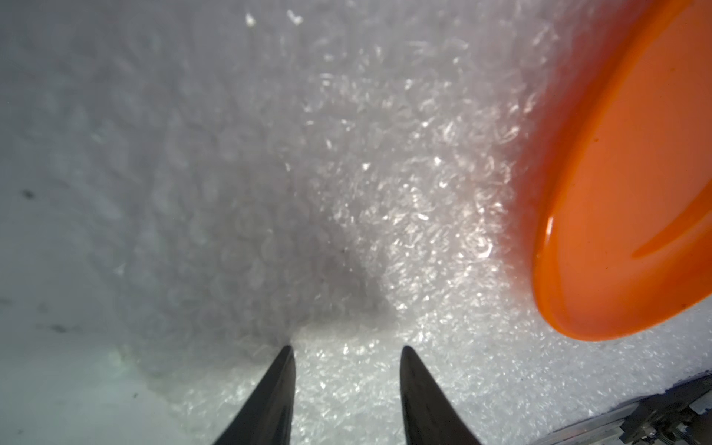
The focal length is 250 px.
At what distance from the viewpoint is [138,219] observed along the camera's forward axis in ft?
0.22

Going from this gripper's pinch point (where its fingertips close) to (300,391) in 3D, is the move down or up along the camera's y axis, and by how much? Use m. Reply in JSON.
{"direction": "down", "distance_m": 0.021}

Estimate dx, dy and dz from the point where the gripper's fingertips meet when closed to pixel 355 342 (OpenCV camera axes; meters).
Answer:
(0.001, -0.001, 0.010)

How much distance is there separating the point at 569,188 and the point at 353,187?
7.7 cm

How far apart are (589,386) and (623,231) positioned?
161mm

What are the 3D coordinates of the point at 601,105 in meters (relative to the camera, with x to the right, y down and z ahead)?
(0.075, -0.032, 0.074)

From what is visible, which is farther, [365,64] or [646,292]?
[646,292]

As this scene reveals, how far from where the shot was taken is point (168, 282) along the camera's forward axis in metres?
0.07

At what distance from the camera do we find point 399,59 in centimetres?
6.4

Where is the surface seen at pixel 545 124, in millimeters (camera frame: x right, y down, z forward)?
(61, -28, 78)

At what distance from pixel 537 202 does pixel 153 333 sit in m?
0.14

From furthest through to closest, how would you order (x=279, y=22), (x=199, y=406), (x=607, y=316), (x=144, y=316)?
(x=607, y=316) > (x=199, y=406) > (x=144, y=316) > (x=279, y=22)

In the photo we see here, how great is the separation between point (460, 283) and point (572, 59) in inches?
3.08

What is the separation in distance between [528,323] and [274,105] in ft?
0.51

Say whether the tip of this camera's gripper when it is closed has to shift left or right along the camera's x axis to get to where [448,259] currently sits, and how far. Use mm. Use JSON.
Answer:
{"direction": "right", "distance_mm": 37}

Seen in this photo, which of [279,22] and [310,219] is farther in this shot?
[310,219]

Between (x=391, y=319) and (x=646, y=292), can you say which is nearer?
(x=391, y=319)

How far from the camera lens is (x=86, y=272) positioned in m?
0.07

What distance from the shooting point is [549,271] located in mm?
104

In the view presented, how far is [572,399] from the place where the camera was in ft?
0.64

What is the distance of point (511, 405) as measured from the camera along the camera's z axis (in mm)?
172

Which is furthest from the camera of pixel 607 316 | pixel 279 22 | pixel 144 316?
pixel 607 316

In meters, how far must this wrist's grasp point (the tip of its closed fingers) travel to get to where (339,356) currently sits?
0.01

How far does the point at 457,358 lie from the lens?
0.13 metres

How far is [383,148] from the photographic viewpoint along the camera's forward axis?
0.239 ft

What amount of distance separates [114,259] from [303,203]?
0.05 meters

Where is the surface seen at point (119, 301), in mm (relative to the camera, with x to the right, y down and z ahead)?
(-69, 23, 74)
